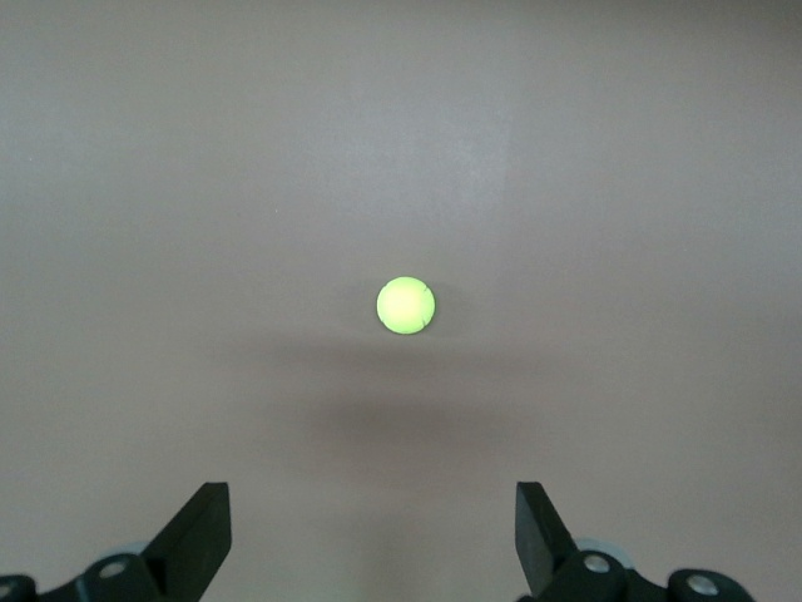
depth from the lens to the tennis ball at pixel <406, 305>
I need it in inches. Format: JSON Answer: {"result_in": 21.3}
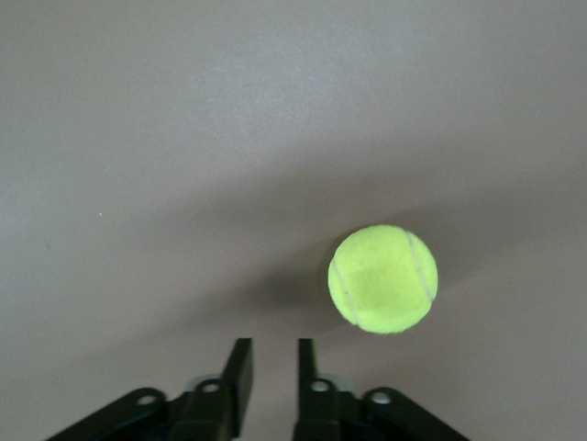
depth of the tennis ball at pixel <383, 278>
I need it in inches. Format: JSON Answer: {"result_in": 7.9}
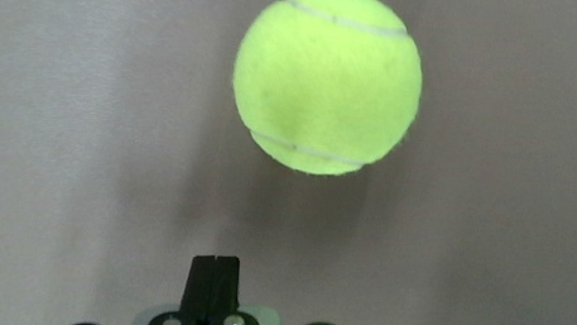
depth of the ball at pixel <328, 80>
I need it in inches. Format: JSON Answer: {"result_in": 6.2}
